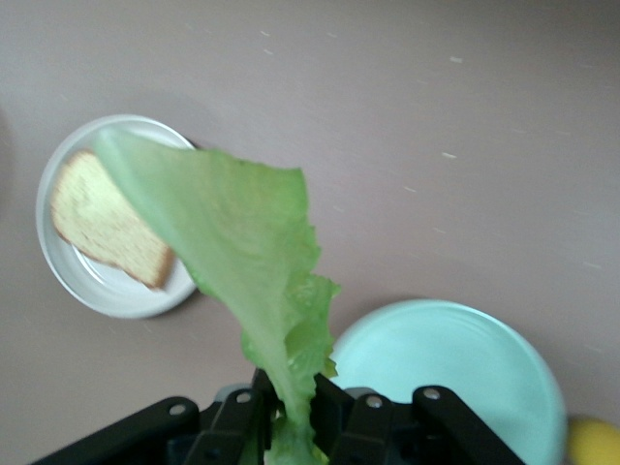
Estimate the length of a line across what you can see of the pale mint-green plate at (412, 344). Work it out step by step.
Actual size: about 20.0 cm
Edge pixels: (353, 325), (565, 413)
Apparent size = sqrt((565 - 353)^2 + (413 - 325)^2) = 230 px
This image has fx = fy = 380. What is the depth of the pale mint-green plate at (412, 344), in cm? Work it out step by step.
Depth = focal length * actual size / apparent size = 380 * 20.0 / 230 = 33.0 cm
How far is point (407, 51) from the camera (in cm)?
34.9
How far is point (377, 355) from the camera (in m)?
0.346
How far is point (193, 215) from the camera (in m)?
0.123
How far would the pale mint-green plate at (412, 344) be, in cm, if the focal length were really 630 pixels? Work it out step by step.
Depth = focal length * actual size / apparent size = 630 * 20.0 / 230 = 54.8 cm
